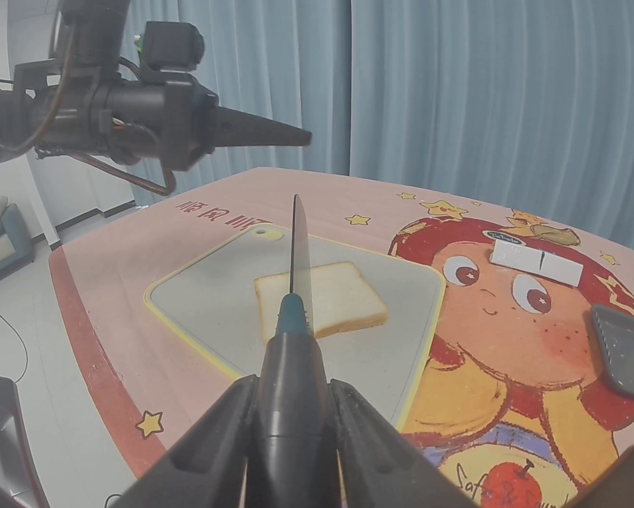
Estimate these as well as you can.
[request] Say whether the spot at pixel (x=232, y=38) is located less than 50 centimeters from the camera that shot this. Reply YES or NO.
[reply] NO
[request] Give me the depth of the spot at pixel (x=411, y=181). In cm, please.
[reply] approximately 98.1 centimeters
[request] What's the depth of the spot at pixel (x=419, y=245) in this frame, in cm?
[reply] approximately 30.6 centimeters
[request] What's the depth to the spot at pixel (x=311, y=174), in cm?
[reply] approximately 60.8 centimeters
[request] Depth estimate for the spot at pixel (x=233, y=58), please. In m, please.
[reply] approximately 1.111 meters
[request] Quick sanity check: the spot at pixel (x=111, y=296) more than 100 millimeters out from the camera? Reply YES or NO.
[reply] YES
